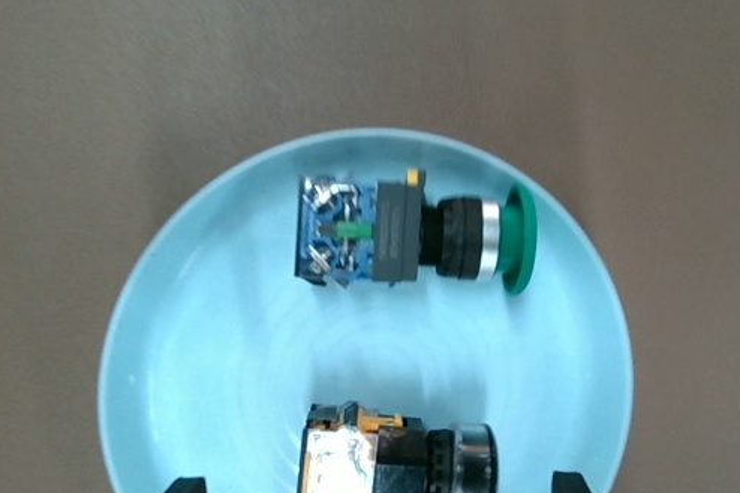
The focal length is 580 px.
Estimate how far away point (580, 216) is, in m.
0.227
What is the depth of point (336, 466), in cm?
19.1
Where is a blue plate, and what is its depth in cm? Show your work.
Pixel: (223, 346)
Edges: (101, 374), (631, 374)
Size in the image = 631 - 101 = 530 px
Physical size ≈ 18.4 cm
Depth = focal length * physical size / size in the image = 580 * 18.4 / 530 = 20.1 cm
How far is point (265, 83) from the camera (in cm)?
20.9
